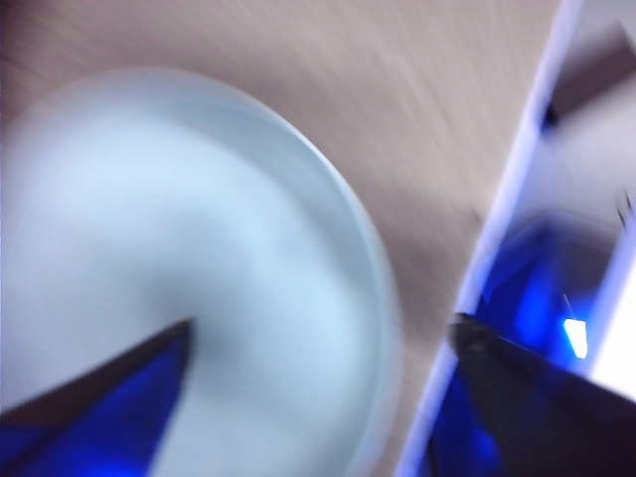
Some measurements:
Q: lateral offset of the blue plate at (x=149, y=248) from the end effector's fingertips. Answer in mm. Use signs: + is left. 84
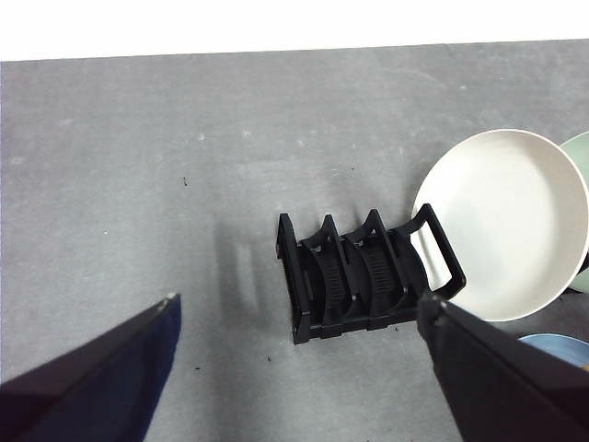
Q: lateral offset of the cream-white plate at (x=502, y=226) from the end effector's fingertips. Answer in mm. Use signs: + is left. -216
